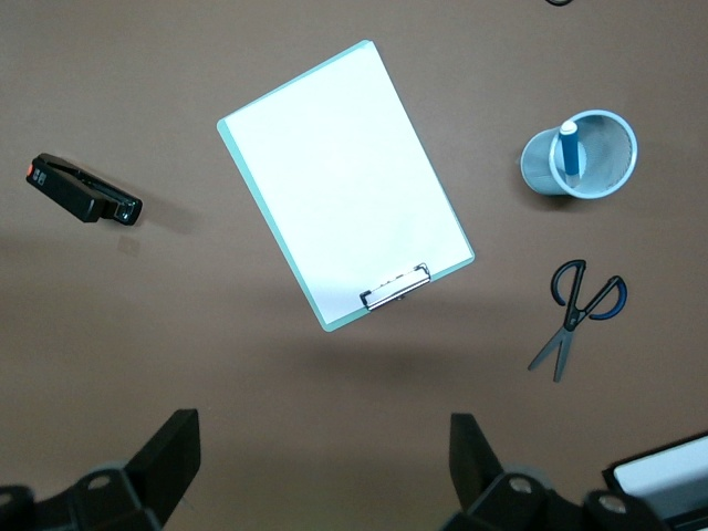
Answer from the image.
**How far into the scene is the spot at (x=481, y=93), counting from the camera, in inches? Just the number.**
20.8

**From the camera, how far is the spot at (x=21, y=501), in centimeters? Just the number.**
11.3

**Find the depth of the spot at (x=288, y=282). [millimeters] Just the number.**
569

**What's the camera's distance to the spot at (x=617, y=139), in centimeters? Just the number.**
45.1

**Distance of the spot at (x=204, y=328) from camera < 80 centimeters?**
yes

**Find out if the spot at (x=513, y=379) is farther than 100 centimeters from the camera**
no

